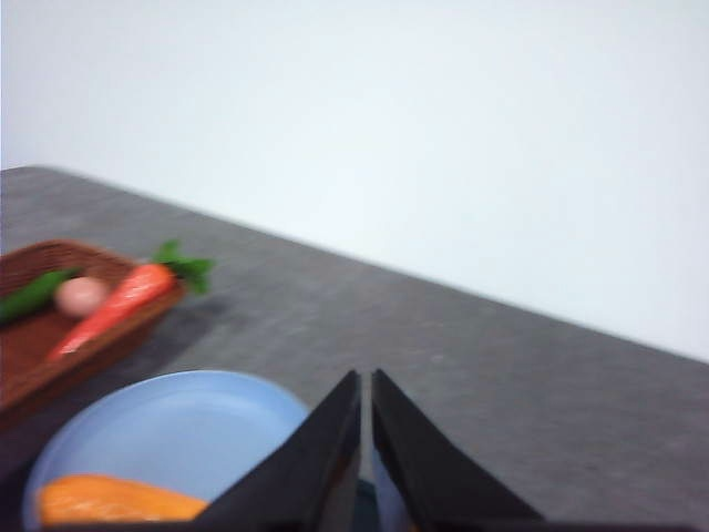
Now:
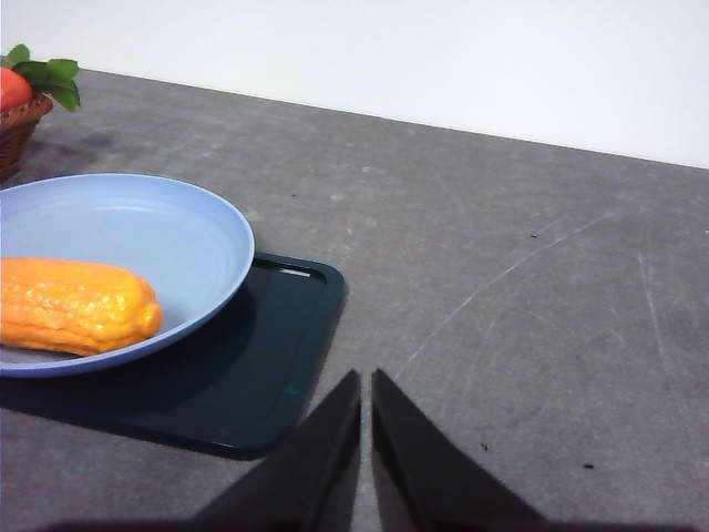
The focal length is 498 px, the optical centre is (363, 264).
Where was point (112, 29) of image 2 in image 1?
[241, 191]
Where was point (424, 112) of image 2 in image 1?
[501, 291]
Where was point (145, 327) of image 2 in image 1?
out of view
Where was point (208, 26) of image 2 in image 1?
[319, 199]
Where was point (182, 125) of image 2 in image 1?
[284, 291]
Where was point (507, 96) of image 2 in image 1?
[584, 290]
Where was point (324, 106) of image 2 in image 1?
[408, 273]
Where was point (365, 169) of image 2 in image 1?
[437, 357]
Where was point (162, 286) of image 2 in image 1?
hidden
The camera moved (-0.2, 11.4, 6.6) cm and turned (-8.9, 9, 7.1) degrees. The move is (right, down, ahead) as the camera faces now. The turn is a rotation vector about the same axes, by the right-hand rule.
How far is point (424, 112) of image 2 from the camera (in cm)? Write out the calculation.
In image 1: (501, 291)
Lens distortion: small
Without the rotation = (501, 291) rotated by (8.9, -9, -7.1) degrees = (418, 202)
Parallax in y = 202 − 112 = 90 px
Pixels from centre = 202 − 264 = -62 px
Depth = (focal length × move down − pixels from centre × move ahead) / parallax = (498 × 11.4 − (-62) × 6.6) / 90 = (5677.2 − (-409.2)) / 90 = 6086.4 / 90 = 67.6 cm
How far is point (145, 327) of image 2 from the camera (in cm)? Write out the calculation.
In image 1: out of view, so can't triangulate
Depth by eye ≈ 25.5 cm
